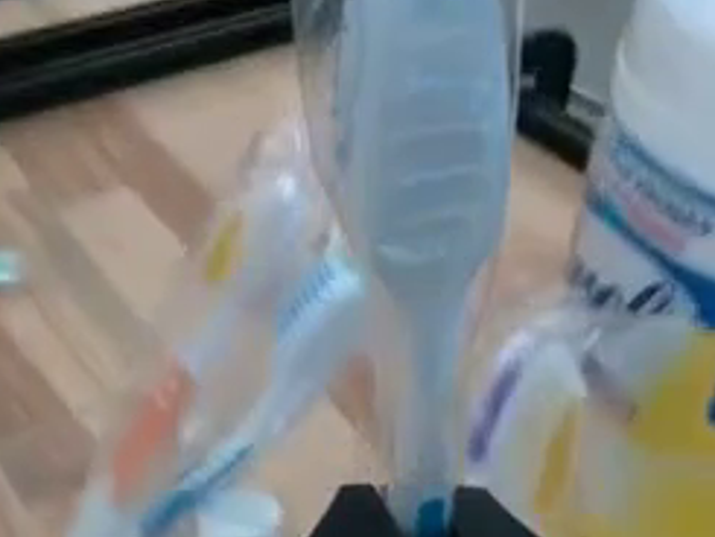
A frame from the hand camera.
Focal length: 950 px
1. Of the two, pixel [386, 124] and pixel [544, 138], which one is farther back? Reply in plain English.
Of pixel [386, 124] and pixel [544, 138], the one with the larger depth is pixel [544, 138].
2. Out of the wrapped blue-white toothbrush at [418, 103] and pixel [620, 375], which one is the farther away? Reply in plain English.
Of the pair the wrapped blue-white toothbrush at [418, 103] and pixel [620, 375], the one farther out is pixel [620, 375].
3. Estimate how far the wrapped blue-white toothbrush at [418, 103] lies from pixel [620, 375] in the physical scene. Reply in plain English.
A string stretched from pixel [620, 375] to the wrapped blue-white toothbrush at [418, 103] would measure 17.4 cm.
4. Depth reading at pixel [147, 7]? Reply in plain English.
The scene depth at pixel [147, 7] is 68.3 cm.
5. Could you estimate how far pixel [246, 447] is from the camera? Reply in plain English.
The camera is separated from pixel [246, 447] by 23.2 cm.
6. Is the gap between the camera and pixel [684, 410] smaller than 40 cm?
yes
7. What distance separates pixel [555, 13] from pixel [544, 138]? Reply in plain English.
The straight-line distance between pixel [555, 13] and pixel [544, 138] is 254.8 cm.
